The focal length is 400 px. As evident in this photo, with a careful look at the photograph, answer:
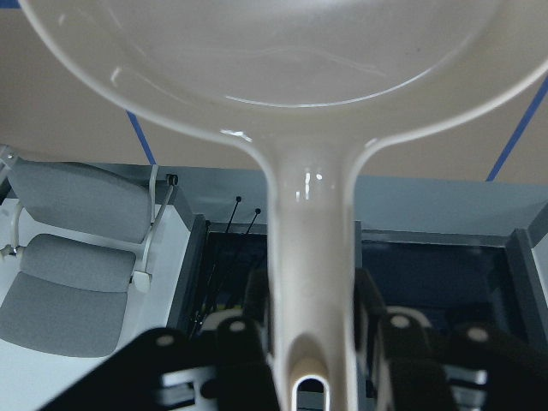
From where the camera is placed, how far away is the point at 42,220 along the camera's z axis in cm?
139.6

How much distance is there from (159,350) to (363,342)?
62 mm

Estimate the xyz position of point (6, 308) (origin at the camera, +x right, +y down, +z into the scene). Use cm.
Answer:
(-92.8, 35.6, 134.8)

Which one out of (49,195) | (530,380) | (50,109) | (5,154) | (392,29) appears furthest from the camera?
(49,195)

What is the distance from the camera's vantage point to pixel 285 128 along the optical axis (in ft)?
0.51

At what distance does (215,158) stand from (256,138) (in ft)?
1.31

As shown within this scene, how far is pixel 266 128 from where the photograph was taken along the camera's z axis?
156 millimetres

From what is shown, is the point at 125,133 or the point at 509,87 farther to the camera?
the point at 125,133

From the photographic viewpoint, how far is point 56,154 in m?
0.57

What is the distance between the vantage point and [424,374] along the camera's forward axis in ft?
0.27

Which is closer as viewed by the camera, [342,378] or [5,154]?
[342,378]

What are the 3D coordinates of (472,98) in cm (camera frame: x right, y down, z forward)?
(6.9, -3.8, 14.1)

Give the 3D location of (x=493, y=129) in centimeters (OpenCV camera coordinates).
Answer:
(24.8, -8.6, 45.4)

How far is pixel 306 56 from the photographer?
17.5 cm

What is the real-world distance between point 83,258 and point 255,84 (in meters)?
1.43

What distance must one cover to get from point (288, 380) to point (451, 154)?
43.1 cm

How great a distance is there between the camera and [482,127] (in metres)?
0.45

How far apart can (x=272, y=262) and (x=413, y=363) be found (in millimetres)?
64

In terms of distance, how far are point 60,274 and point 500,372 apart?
154.7 cm

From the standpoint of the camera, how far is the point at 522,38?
0.14 metres

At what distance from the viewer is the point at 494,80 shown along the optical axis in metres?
0.14

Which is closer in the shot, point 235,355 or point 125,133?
point 235,355

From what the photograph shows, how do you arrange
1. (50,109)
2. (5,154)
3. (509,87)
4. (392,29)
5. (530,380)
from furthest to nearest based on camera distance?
(5,154) > (50,109) > (392,29) > (509,87) > (530,380)
